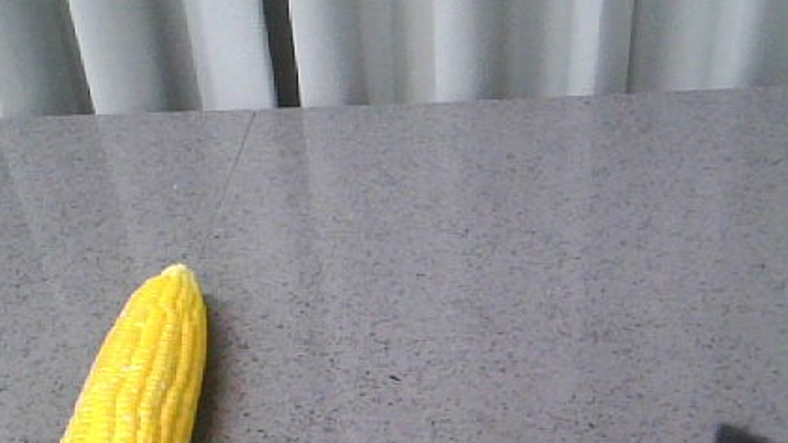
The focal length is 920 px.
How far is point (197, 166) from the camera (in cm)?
68.3
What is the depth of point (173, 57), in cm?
78.5
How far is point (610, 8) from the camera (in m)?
0.728
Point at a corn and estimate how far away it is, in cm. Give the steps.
Location: (136, 410)
Opposite edges: (91, 371), (194, 412)
Size in pixels = sqrt((194 - 91)**2 + (412 - 371)**2) = 111 px
Actual size ~ 4.7 cm
Distance = focal length * actual size / size in pixels = 920 * 4.7 / 111 = 39.0 cm
